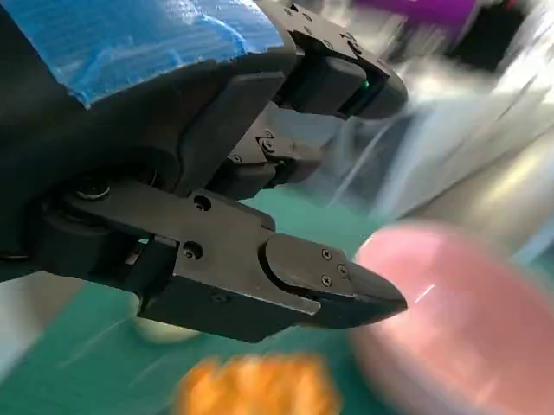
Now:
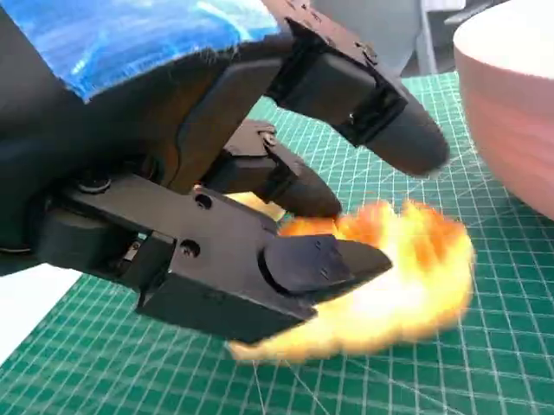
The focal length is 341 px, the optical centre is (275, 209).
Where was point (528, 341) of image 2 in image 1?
out of view
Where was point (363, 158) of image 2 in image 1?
hidden
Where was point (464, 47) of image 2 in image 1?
[371, 261]
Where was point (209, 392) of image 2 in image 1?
out of view
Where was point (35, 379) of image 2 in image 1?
out of view
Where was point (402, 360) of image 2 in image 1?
out of view
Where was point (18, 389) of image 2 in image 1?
out of view
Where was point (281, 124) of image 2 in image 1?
hidden
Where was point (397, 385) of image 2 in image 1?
out of view
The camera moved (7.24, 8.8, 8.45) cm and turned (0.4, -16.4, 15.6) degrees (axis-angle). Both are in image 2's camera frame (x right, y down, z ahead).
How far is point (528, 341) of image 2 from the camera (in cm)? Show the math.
Match in image 1: out of view, so can't triangulate
Depth ≈ 13.4 cm
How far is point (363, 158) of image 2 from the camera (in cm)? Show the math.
Match in image 1: hidden, so can't triangulate
Depth ≈ 27.4 cm
